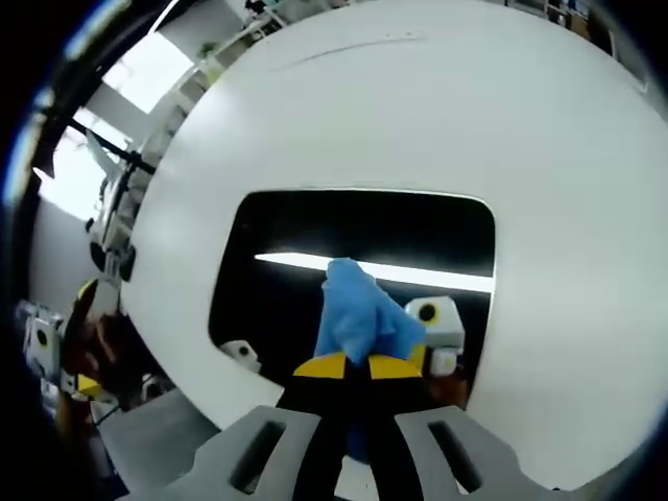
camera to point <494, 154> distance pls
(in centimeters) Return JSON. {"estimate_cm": 13.3}
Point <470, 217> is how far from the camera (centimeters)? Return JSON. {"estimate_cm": 12.6}
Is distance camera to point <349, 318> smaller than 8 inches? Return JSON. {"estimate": true}
